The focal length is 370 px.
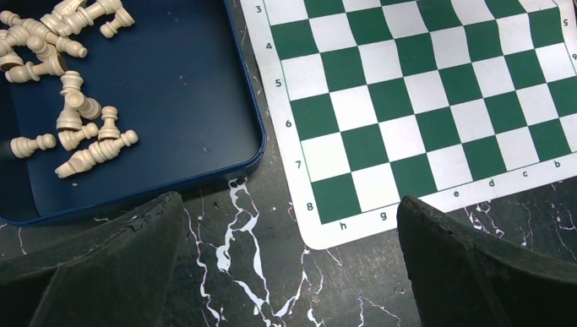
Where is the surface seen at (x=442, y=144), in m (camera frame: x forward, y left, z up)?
(0.334, -0.142, 0.018)

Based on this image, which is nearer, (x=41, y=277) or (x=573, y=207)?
(x=41, y=277)

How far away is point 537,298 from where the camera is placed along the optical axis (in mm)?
63

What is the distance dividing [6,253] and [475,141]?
40.6cm

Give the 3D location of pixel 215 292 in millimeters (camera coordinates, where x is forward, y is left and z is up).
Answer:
(295, 58, -104)

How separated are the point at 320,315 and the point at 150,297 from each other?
21.4 centimetres

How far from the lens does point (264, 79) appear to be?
32.4 centimetres

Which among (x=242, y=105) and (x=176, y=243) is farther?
(x=242, y=105)

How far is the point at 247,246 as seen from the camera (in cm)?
30.3

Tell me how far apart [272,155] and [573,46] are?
1.094 feet

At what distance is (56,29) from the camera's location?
0.960 feet

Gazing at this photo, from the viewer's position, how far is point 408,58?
342mm

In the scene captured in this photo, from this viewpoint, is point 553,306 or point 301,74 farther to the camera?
point 301,74

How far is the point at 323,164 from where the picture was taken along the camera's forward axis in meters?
0.319

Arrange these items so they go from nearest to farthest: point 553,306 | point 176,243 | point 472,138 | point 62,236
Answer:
point 553,306
point 176,243
point 62,236
point 472,138

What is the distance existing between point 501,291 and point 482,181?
293 mm

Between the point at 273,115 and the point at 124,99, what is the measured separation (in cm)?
12.6

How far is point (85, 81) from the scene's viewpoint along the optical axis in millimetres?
306

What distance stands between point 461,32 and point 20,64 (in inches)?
15.50

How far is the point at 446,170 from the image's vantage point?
331mm

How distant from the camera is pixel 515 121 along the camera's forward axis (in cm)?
34.6

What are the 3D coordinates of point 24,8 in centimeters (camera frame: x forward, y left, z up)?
(30.0, 21.8, 12.9)

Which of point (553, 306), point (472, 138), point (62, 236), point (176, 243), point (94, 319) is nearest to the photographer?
point (553, 306)
